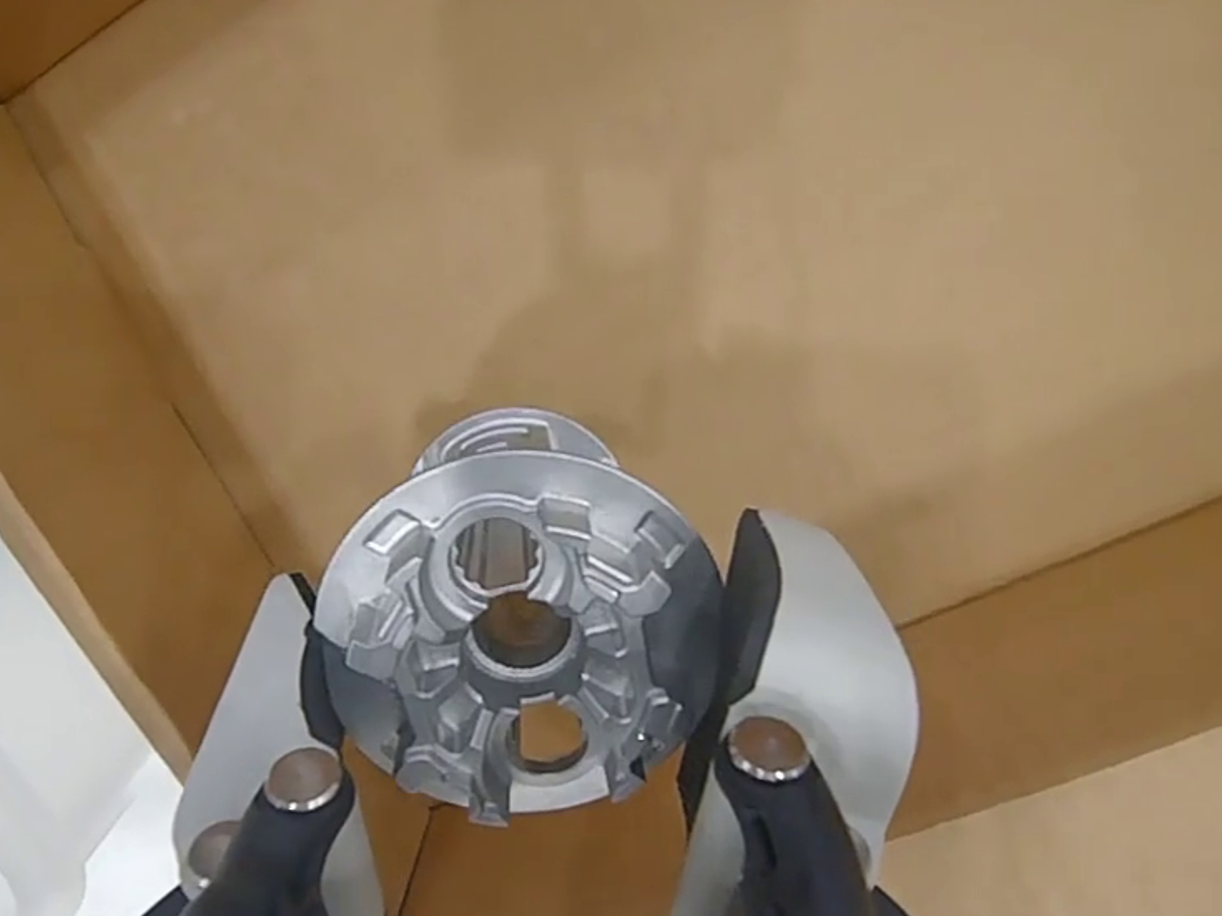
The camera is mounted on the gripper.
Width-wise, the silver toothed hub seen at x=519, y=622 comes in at 5 centimeters.
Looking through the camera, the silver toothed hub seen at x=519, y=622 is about 11 centimeters away.
